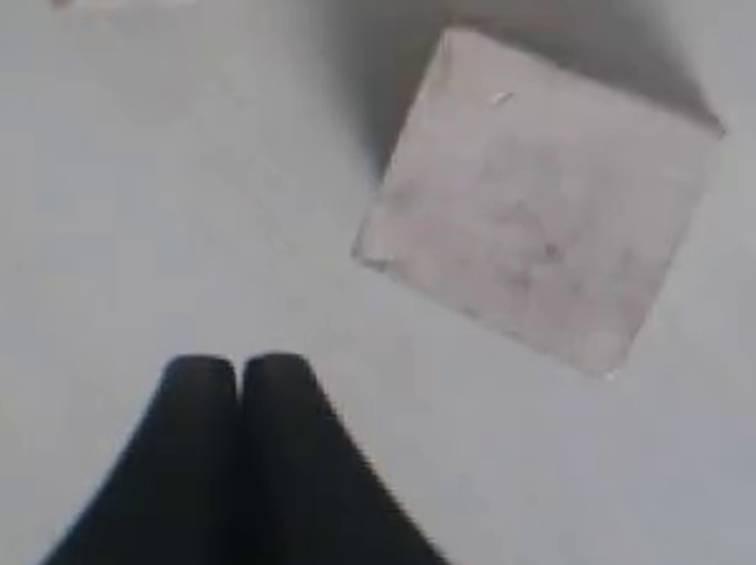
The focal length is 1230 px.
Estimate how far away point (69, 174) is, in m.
0.232
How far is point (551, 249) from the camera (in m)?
0.168
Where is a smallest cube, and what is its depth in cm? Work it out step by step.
Location: (541, 192)
Opposite edges: (397, 145), (671, 258)
Span in pixels = √((671 - 397)² + (258 - 145)²) = 296 px
Real span ≈ 3.9 cm
Depth = focal length · real span / span in pixels = 1230 · 3.9 / 296 = 16.2 cm
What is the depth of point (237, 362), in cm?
22.4
